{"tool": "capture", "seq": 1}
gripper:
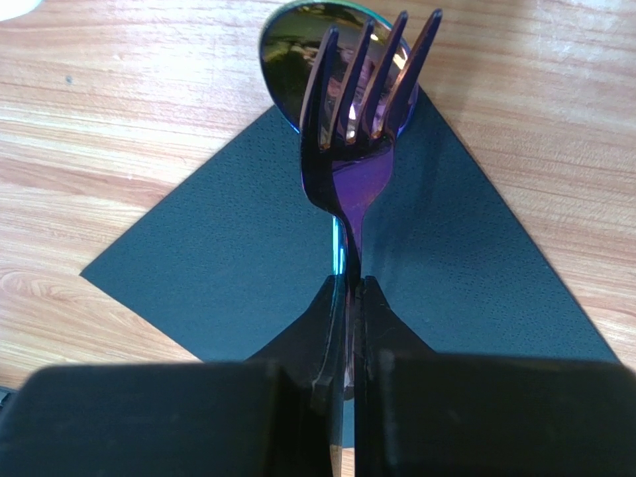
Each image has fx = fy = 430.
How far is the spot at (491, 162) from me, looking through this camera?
Around 12.3 centimeters
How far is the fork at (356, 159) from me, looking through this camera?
Around 11.1 centimeters
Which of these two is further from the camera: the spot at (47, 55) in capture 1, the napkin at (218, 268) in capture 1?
The napkin at (218, 268) in capture 1
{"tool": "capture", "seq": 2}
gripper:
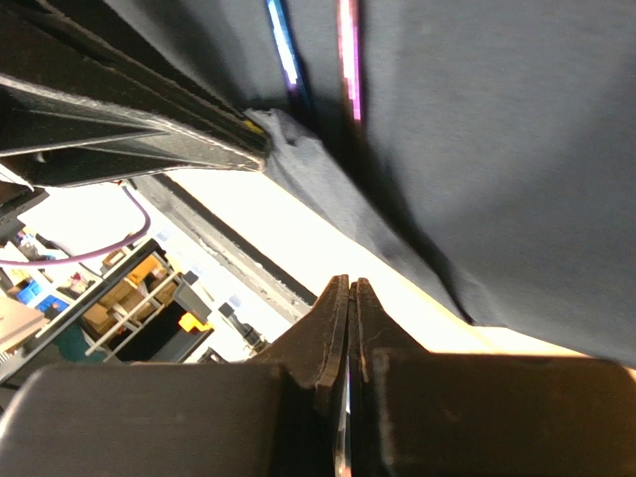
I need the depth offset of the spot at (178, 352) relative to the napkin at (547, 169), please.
Around 395.2 centimeters
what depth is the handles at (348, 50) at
Around 9.2 centimeters
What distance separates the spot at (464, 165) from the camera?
Around 9.5 centimeters
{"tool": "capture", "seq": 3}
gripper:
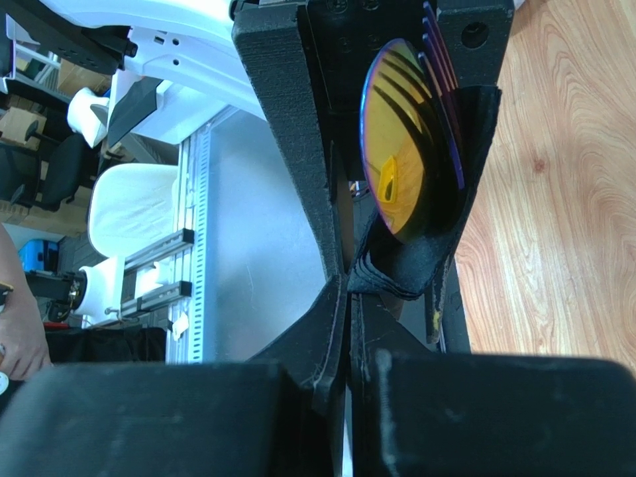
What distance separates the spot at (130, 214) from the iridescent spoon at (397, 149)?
Around 143.7 centimeters
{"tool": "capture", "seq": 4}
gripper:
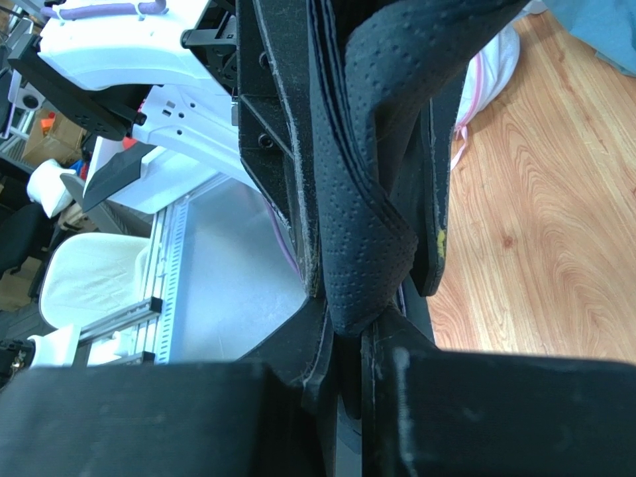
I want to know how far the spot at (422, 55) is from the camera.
Around 6.8 centimeters
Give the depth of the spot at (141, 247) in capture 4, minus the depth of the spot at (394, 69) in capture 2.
141.5 centimeters
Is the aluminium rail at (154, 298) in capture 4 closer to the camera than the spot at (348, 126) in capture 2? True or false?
False
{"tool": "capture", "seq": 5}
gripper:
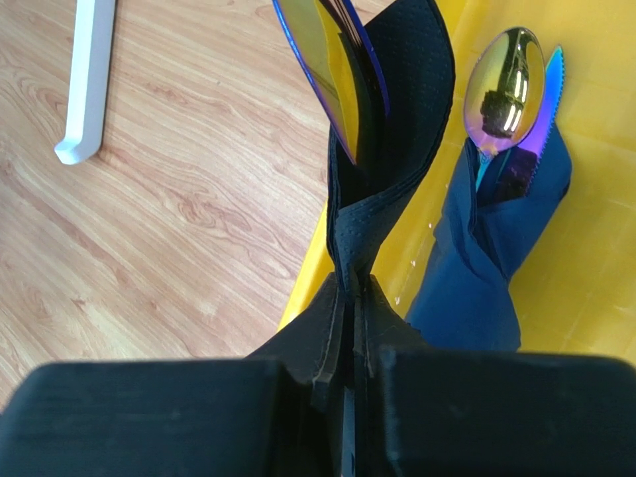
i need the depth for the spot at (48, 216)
Around 48.5 centimeters
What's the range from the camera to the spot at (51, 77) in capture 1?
Around 15.0 centimeters
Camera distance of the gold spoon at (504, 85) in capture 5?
Around 21.8 centimeters
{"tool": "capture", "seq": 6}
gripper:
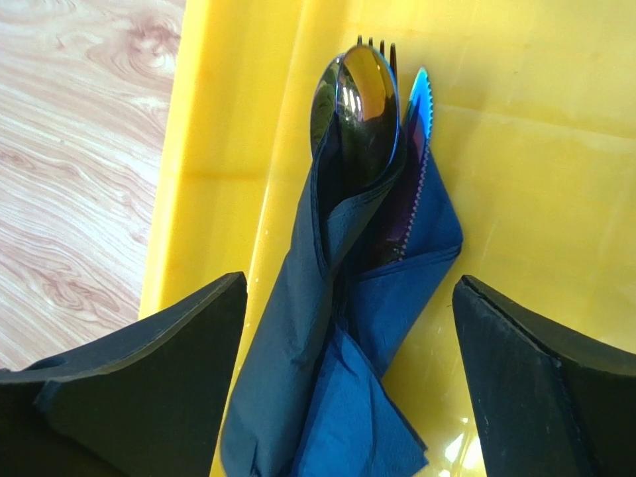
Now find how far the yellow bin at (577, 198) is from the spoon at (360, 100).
Around 9.6 centimeters
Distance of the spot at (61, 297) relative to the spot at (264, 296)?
Around 18.5 centimeters
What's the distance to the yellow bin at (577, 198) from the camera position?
Around 16.5 centimeters
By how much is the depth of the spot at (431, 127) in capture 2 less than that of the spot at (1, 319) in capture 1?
20.9 centimeters
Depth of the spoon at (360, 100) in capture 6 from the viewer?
Around 16.5 centimeters
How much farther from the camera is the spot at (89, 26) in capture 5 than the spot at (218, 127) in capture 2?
26.9 centimeters
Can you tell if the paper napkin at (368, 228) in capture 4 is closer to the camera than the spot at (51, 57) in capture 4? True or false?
True
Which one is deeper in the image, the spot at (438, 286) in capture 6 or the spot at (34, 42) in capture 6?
The spot at (34, 42) in capture 6
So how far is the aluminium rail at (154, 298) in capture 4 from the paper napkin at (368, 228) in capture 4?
Around 86.2 centimeters
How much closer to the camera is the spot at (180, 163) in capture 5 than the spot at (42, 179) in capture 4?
284.3 centimeters
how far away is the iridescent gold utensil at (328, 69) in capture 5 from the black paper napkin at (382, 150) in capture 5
Around 2.7 centimeters
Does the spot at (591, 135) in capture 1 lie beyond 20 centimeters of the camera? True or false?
False
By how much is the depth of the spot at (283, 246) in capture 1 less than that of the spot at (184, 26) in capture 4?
13.2 centimeters
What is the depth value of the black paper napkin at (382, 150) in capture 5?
Around 11.7 centimeters
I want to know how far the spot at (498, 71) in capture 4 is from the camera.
Around 55.5 centimeters
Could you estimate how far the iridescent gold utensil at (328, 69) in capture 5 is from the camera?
Around 10.1 centimeters
